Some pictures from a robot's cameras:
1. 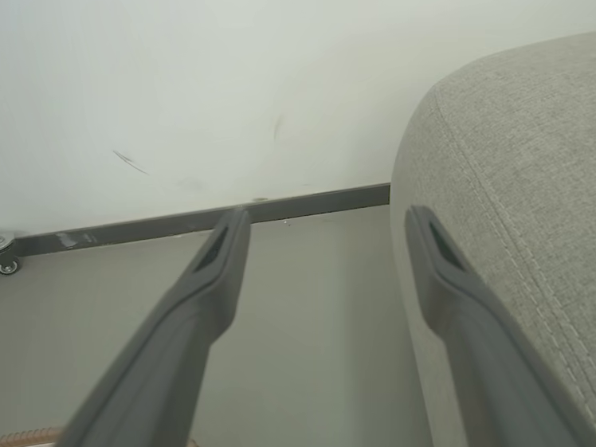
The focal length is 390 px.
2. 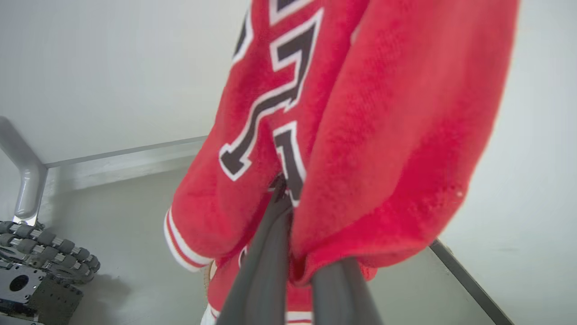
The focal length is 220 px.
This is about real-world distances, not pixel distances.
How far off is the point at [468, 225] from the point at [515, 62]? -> 422 mm.
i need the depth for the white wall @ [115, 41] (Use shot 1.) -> 574 mm.
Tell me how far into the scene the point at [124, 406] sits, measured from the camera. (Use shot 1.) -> 63 mm.
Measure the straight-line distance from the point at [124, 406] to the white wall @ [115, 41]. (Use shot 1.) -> 629 mm.
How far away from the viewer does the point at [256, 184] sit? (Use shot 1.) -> 727 mm.
